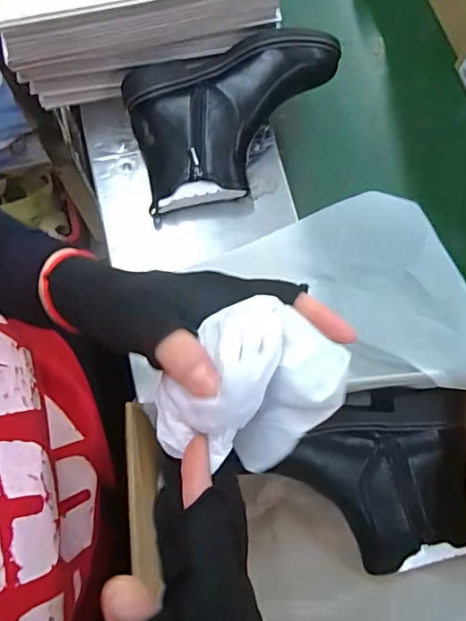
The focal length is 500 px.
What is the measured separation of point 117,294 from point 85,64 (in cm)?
38.8

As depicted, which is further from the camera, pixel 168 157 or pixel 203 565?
pixel 168 157

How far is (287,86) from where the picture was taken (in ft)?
1.923

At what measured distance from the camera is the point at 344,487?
18.58 inches

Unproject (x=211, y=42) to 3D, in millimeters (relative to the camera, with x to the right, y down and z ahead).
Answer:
(-25, -308, 572)

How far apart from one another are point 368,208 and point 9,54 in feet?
1.358

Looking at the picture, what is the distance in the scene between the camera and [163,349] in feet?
0.792

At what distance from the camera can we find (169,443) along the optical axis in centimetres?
26.0

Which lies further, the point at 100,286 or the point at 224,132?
the point at 224,132

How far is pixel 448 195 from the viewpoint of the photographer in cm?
83.8

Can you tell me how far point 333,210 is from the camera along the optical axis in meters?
0.563

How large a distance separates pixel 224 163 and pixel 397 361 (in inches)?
11.39

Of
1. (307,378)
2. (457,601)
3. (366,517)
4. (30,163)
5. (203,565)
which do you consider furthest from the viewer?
(30,163)

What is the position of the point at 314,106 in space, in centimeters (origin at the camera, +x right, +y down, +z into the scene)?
(11.9, -29.5, 72.1)

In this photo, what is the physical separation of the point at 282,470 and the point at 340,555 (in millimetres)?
113

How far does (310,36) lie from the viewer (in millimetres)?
552

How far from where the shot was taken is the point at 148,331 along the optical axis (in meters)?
0.311

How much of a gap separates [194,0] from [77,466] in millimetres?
470

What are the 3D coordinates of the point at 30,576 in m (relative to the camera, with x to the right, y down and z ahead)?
(-0.101, 0.133, 0.249)

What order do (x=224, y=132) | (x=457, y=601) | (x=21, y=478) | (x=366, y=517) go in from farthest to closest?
1. (x=224, y=132)
2. (x=366, y=517)
3. (x=457, y=601)
4. (x=21, y=478)

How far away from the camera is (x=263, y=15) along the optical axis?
1.816ft

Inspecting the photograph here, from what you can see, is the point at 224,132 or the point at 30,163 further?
the point at 30,163

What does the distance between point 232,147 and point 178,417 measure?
1.276 ft
